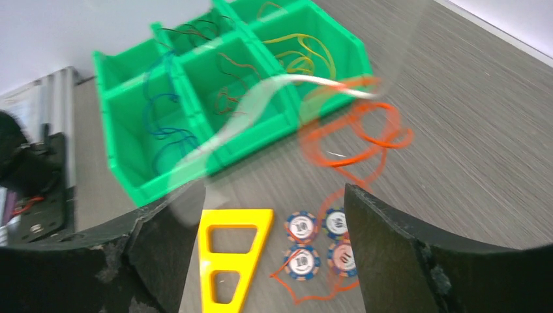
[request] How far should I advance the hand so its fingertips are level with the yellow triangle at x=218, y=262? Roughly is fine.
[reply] Roughly 0.03 m.
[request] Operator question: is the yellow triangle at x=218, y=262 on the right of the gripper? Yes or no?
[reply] No.
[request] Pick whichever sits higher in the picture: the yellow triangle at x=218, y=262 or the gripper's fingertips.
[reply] The gripper's fingertips.
